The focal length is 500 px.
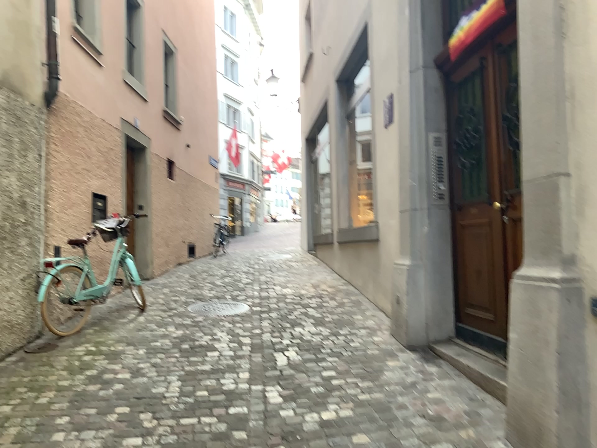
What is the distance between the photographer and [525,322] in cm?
238

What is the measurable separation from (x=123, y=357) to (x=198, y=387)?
0.94 metres

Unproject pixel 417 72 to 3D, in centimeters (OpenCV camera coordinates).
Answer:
(104, -127, 417)

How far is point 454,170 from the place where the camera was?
4051 millimetres

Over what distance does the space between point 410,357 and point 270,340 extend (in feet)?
4.11

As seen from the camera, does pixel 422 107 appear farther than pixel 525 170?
Yes

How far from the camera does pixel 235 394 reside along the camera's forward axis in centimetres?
322

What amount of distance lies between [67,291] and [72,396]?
1533mm

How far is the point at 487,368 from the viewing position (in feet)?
10.7

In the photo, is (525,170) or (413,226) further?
(413,226)

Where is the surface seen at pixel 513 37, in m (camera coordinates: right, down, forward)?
(1.45, -1.23, 3.29)

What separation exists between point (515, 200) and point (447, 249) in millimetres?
973

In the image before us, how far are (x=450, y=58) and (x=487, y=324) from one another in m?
2.06

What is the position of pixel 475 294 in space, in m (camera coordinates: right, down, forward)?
(1.40, 0.54, 3.83)

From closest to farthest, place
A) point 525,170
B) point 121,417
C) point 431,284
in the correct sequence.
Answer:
point 525,170, point 121,417, point 431,284

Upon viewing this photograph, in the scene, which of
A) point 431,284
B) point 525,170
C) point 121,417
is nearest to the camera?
point 525,170

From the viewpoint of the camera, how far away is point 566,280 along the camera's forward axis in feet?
6.99

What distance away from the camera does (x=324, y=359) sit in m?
3.87

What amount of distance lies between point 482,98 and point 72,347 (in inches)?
151

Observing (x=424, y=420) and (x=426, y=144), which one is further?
(x=426, y=144)

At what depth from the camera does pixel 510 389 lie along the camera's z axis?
246cm

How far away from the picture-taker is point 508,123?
11.0 feet

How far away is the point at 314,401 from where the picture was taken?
3.07 metres
